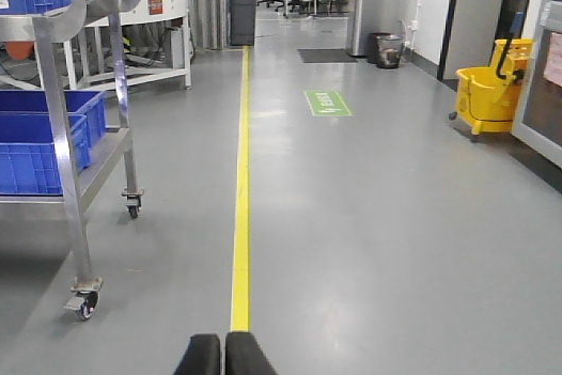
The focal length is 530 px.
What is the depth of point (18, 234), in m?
2.21
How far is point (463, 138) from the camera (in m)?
3.20
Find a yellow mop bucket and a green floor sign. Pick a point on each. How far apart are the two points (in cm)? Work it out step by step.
Yellow mop bucket: pixel (492, 86), depth ≈ 306.5 cm
Green floor sign: pixel (327, 100), depth ≈ 403.9 cm
Difference across the image ≈ 76.1 cm
Depth difference = 403.9 − 306.5 = 97.4 cm
Straight-line distance = √(difference across the image² + depth difference²) = √(76.1² + 97.4²) = 123.6 cm
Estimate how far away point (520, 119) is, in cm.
280.4
